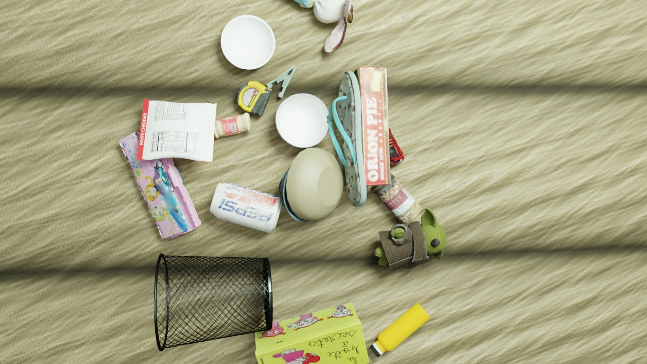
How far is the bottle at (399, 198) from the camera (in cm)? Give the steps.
Edge pixels: (384, 184), (416, 220)
True span ≈ 10.3 cm
Apparent span = √((416 - 384)² + (220 - 184)²) = 48 px
Focal length ≈ 460 px
Distance = focal length · true span / apparent span = 460 · 10.3 / 48 = 98.7 cm
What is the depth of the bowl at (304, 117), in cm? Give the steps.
Edge pixels: (301, 93), (301, 148)
True span ≈ 11.6 cm
Apparent span = 148 - 93 = 55 px
Distance = focal length · true span / apparent span = 460 · 11.6 / 55 = 97.0 cm
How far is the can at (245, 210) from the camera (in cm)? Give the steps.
Edge pixels: (212, 196), (279, 216)
True span ≈ 14.4 cm
Apparent span = √((279 - 212)² + (216 - 196)²) = 70 px
Distance = focal length · true span / apparent span = 460 · 14.4 / 70 = 94.6 cm
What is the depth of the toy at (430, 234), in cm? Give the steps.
Edge pixels: (378, 264), (443, 227)
True span ≈ 15.7 cm
Apparent span = √((443 - 378)² + (264 - 227)²) = 75 px
Distance = focal length · true span / apparent span = 460 · 15.7 / 75 = 96.3 cm
